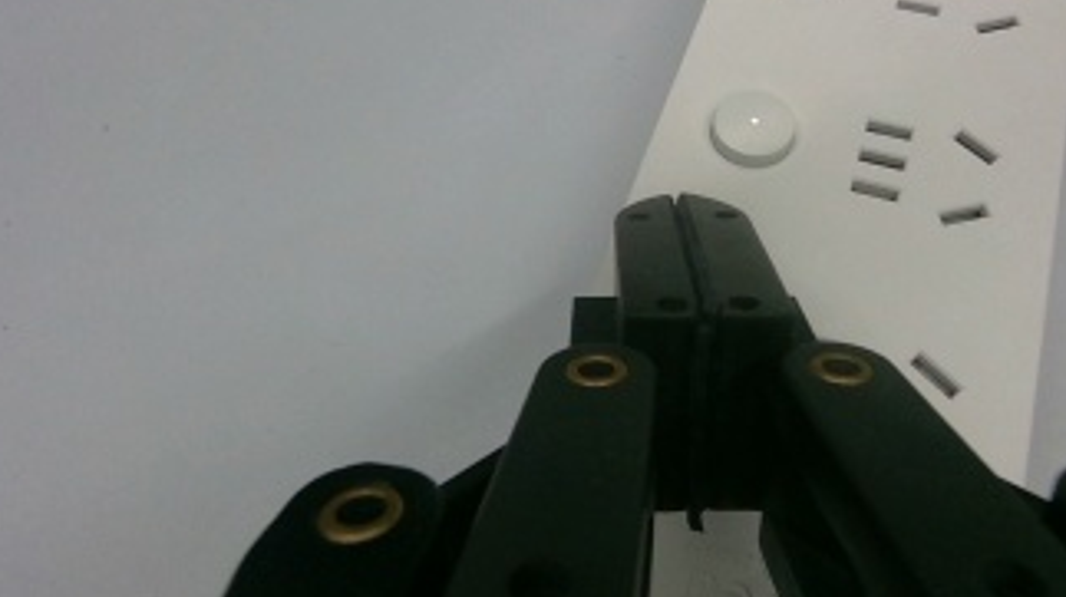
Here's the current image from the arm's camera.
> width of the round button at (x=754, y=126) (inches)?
around 0.6 in
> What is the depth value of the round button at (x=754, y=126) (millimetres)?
around 130 mm
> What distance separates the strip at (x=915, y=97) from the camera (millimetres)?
around 131 mm
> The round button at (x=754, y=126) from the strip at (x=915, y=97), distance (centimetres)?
around 3.0 cm
